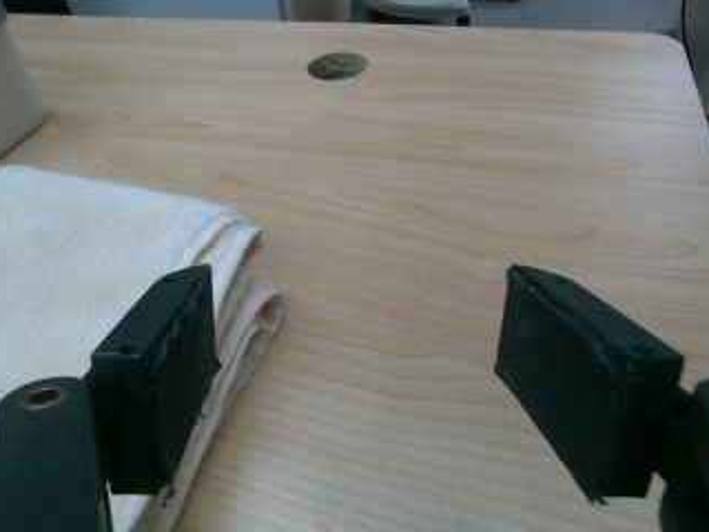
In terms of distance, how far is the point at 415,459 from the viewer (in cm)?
17.4

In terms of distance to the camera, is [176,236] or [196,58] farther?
[196,58]

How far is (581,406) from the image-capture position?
0.078 metres

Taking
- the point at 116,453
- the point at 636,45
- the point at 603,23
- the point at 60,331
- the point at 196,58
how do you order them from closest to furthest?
the point at 116,453 < the point at 60,331 < the point at 636,45 < the point at 196,58 < the point at 603,23

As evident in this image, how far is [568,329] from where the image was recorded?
0.264 ft

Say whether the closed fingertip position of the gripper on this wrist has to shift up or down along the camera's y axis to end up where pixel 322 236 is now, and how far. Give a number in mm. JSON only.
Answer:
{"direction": "up", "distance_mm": 22}

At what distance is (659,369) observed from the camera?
0.068 m

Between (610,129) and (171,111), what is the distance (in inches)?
11.86

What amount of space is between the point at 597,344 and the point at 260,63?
394 millimetres

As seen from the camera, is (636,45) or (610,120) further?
(636,45)

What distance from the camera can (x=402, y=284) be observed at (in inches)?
9.03

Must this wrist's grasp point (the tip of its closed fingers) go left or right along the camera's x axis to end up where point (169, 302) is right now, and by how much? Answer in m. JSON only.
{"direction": "left", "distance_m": 0.032}

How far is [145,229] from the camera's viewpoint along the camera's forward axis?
18.7 centimetres

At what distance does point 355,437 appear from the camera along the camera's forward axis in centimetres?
18.0

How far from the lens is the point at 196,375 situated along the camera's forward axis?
0.086 metres

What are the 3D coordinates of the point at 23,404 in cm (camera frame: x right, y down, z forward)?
(-4.4, 1.8, 6.0)

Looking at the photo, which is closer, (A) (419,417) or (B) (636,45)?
(A) (419,417)

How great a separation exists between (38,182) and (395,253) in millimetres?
167

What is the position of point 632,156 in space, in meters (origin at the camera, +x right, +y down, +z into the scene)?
(0.157, -0.062, 0.286)

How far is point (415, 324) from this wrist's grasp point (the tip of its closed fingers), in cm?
10.6

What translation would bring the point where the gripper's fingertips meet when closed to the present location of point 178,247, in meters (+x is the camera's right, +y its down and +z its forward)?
(-0.067, -0.014, 0.066)

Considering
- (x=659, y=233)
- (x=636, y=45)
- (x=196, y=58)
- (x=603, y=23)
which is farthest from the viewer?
(x=603, y=23)

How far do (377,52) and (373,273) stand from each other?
24.4 cm

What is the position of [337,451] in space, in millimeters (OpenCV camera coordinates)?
(-6, 68, 177)

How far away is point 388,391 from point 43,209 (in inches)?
6.36

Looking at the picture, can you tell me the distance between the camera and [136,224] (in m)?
0.189

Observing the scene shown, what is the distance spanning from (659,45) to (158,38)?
43.2 cm
